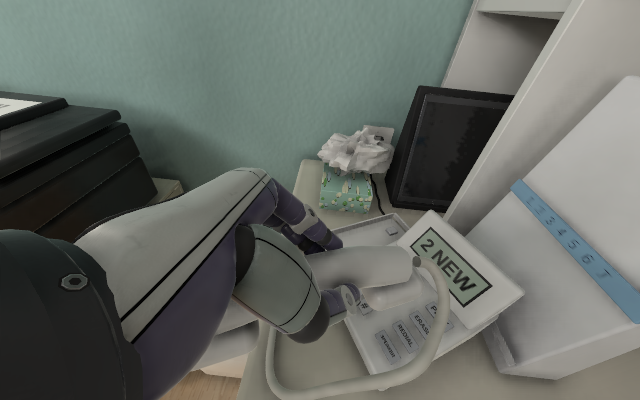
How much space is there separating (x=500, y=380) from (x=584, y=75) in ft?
1.336

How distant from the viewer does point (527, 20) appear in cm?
45.4

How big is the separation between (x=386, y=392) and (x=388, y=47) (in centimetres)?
63.1

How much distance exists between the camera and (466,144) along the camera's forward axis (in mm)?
489

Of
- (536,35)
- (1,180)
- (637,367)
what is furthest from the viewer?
(536,35)

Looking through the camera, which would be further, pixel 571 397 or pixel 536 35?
pixel 536 35

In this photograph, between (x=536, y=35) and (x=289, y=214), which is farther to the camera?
(x=536, y=35)

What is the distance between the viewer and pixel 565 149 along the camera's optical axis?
292 mm

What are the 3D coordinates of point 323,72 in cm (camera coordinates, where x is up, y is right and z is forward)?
(31.0, 0.9, 55.8)

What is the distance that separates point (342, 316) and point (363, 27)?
1.908ft

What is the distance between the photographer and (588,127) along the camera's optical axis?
27.3 cm

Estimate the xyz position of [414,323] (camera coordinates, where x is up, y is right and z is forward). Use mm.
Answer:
(-162, 124, 301)

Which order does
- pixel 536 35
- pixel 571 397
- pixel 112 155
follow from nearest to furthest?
pixel 571 397
pixel 536 35
pixel 112 155

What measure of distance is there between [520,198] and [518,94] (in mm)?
145

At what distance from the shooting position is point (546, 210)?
29.4 cm

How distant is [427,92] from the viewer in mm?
458

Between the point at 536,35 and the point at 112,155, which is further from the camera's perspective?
the point at 112,155

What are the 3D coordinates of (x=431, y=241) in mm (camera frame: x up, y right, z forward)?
(-63, 169, 348)

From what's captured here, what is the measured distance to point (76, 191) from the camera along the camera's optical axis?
47.3 centimetres

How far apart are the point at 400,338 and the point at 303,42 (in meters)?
0.599

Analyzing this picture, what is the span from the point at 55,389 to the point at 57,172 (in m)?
0.620

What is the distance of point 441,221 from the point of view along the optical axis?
34.8cm

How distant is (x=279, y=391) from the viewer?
25.1 cm
